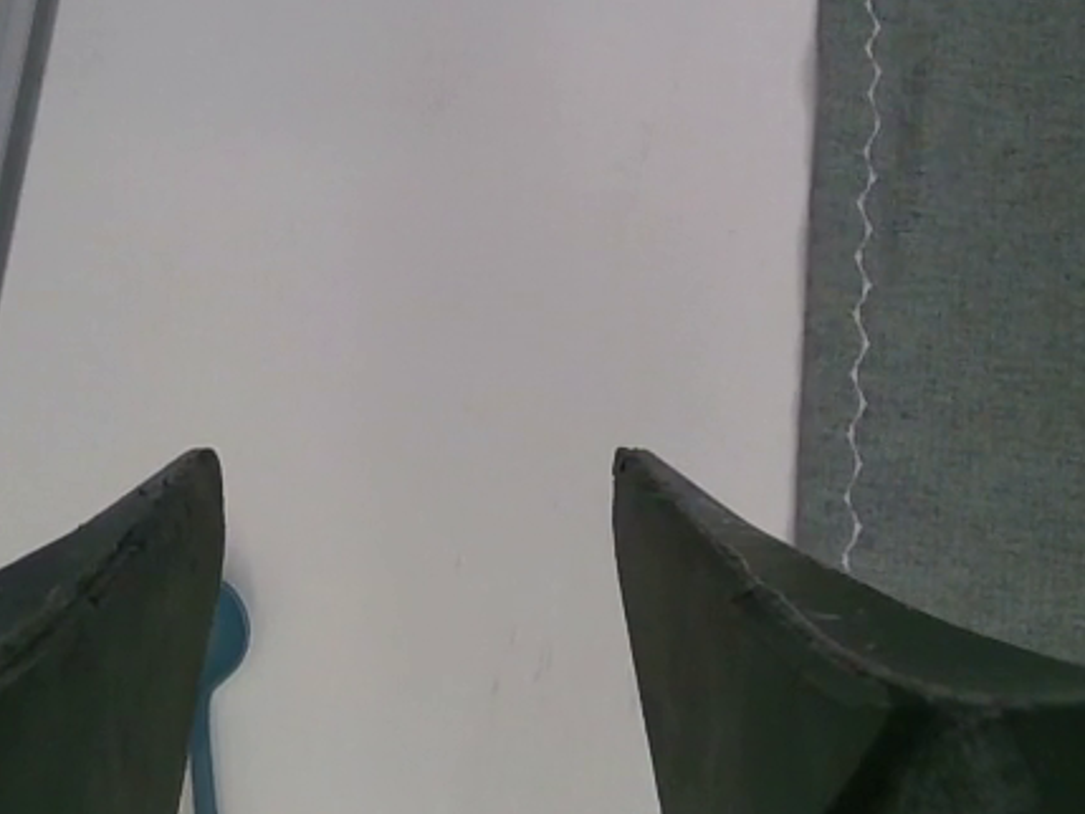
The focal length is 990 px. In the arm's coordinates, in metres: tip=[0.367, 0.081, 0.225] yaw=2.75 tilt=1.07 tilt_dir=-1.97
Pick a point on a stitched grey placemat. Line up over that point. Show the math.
Stitched grey placemat: at (1015, 403)
Spot straight below the gripper: (418, 520)
Gap right in the picture ~ 0.225 m
Gap up in the picture ~ 0.041 m
Picture right, in the arm's axes = (cos(yaw), sin(yaw)) = (cos(2.75), sin(2.75)) = (-0.924, 0.382)
Picture up, in the arm's axes = (-sin(yaw), cos(yaw)) = (-0.382, -0.924)
Move = gap right * picture right + gap up * picture up = 0.225 * (-0.924, 0.382) + 0.041 * (-0.382, -0.924) = (-0.224, 0.048) m
New position = tip + move = (0.367, 0.081) + (-0.224, 0.048) = (0.143, 0.129) m
Distance to move = sqrt((-0.224)**2 + 0.048**2) = 0.229 m
Lined up before moving (within 0.02 m)? 0.229 >= 0.02, so no
